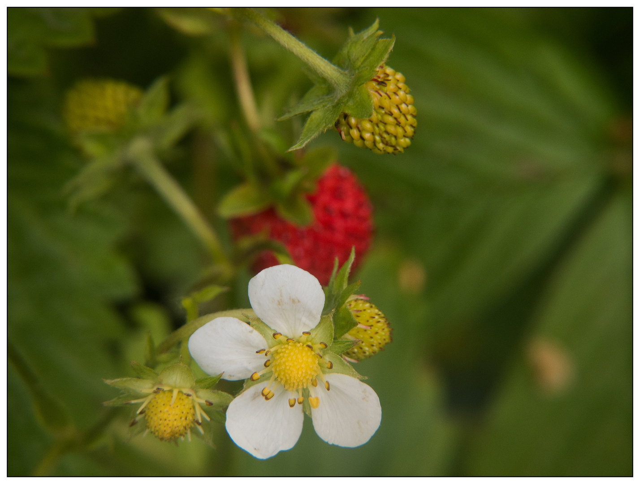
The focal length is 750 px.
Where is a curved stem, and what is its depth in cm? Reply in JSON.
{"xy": [176, 197], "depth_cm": 8.2}
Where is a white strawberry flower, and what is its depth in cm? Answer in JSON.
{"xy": [285, 370], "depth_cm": 6.5}
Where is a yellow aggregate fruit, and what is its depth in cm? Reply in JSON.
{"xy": [383, 116], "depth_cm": 6.3}
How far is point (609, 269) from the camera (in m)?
0.121
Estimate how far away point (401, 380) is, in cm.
12.1
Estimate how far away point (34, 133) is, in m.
0.091
